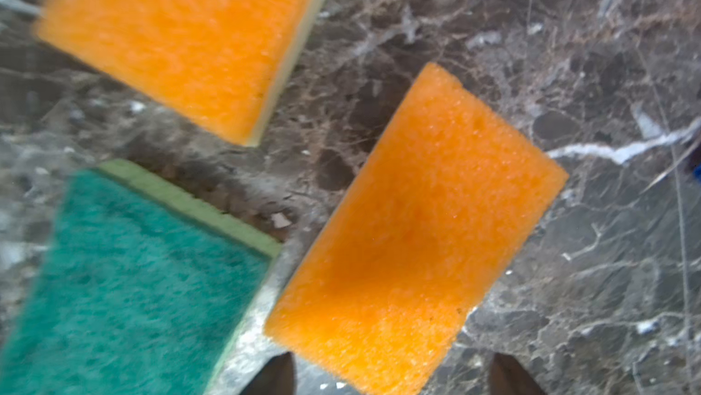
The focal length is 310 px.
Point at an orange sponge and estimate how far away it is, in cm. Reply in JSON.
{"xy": [415, 238], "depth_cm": 11.4}
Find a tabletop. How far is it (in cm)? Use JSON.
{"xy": [621, 291], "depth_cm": 15.4}
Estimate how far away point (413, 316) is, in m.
0.119
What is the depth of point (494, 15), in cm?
12.8
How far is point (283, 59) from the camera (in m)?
0.107
